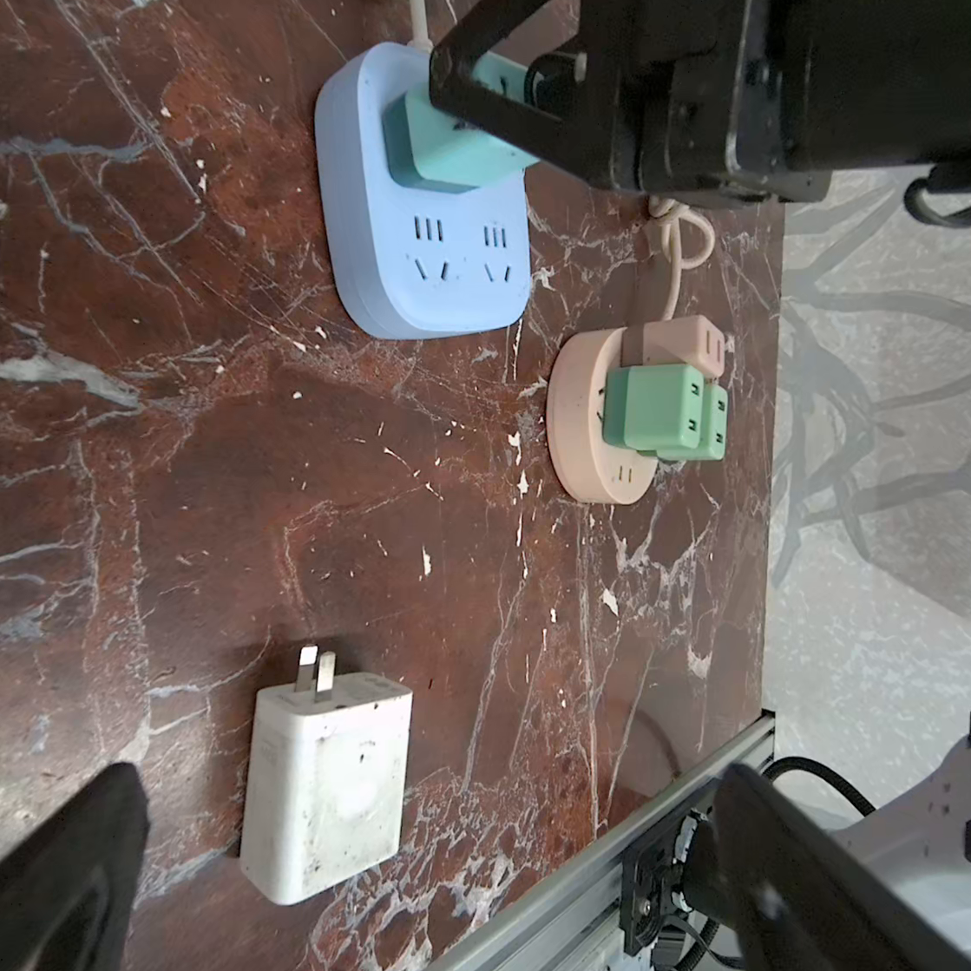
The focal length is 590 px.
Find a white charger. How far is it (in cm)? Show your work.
Location: (329, 738)
Endpoints: (250, 770), (403, 785)
Apparent size = sqrt((403 - 250)^2 + (785 - 770)^2) = 154 px
Physical size ≈ 5.6 cm
Distance = focal length * physical size / apparent size = 590 * 5.6 / 154 = 21.5 cm
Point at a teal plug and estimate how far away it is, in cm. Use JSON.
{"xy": [444, 156], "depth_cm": 20.2}
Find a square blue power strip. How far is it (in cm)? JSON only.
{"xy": [427, 250], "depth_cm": 22.5}
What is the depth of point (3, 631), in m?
0.156
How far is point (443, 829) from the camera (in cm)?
28.6
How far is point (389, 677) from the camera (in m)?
0.258
